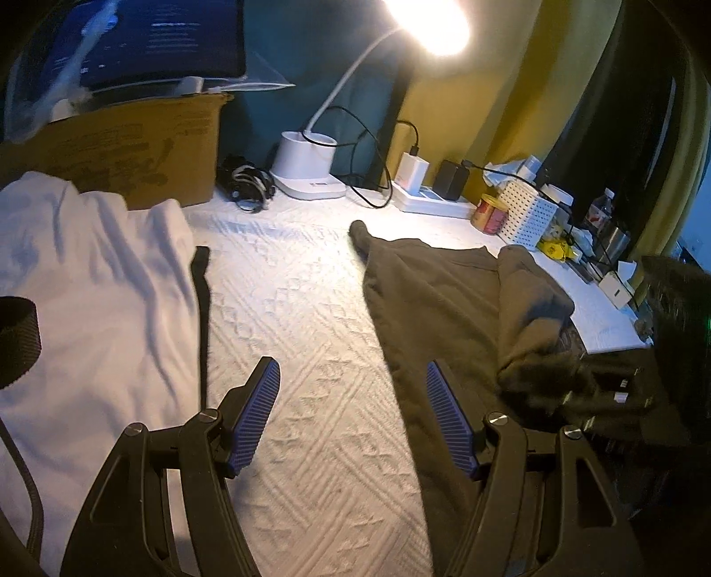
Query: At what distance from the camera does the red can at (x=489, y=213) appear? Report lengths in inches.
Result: Around 16.8 in.
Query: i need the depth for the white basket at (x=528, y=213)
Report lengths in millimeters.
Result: About 395 mm.
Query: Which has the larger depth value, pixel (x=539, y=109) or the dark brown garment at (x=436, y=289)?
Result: Pixel (x=539, y=109) is deeper.
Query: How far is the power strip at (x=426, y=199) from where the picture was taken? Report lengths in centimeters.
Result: The camera is 40.9 cm from the power strip at (x=426, y=199).
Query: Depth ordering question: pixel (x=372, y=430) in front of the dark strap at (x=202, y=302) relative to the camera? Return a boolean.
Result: true
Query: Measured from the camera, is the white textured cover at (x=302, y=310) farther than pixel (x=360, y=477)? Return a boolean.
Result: true
